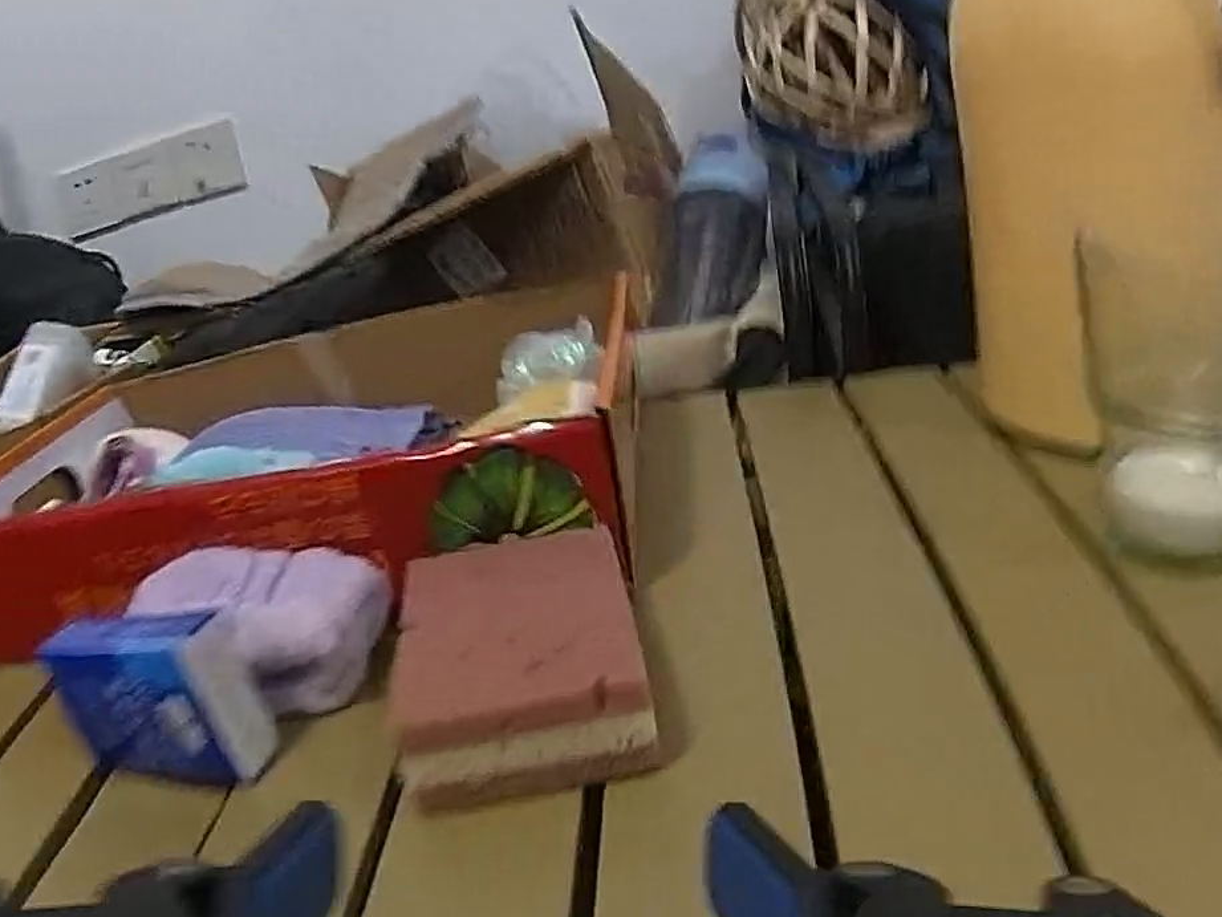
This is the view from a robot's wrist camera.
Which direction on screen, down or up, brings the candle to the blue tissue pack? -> down
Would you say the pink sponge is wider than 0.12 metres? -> No.
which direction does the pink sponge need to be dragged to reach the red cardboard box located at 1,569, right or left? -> left
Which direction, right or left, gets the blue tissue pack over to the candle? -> right
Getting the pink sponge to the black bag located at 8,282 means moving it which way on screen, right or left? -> left
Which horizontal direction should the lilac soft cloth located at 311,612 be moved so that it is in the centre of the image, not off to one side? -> right
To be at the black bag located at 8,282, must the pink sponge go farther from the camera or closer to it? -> farther
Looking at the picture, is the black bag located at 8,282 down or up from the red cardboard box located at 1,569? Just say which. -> up
